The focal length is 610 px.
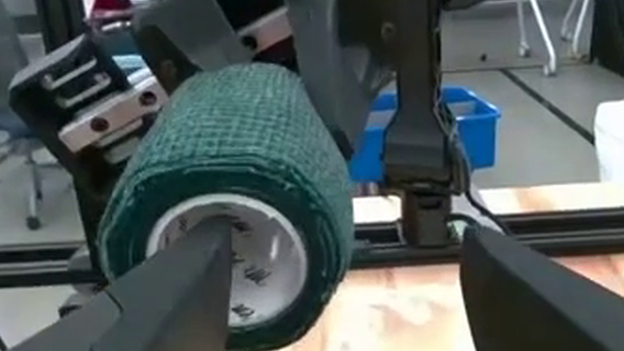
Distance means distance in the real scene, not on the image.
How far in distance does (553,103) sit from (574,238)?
3.295 m

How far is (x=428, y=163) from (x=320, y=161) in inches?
20.22

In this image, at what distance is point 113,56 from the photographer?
0.233 m

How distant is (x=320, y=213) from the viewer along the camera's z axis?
107mm

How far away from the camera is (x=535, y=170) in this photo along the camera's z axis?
2834 mm

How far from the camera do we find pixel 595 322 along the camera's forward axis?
0.072 meters

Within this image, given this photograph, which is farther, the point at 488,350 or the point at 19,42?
the point at 19,42

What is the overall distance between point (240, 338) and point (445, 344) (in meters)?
0.459

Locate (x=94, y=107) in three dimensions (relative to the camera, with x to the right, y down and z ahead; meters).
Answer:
(-0.079, -0.025, 0.215)

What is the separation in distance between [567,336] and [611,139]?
72.76 inches

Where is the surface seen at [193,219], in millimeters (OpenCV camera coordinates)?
(-22, 8, 110)

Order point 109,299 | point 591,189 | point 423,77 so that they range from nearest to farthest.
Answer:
point 109,299 < point 423,77 < point 591,189

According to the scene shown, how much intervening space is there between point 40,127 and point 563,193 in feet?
2.343

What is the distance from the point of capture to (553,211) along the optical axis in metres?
0.706

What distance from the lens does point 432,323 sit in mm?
568

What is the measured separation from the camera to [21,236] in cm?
261.7

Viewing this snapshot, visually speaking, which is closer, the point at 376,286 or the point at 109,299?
the point at 109,299

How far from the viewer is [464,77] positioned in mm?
4416

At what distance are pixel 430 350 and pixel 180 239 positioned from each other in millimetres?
482

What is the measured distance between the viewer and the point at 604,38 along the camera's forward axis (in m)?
4.178

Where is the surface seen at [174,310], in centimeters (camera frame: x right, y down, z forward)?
(-1.6, 1.5, 7.0)

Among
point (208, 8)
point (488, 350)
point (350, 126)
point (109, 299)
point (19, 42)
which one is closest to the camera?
point (109, 299)

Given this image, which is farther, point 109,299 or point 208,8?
point 208,8
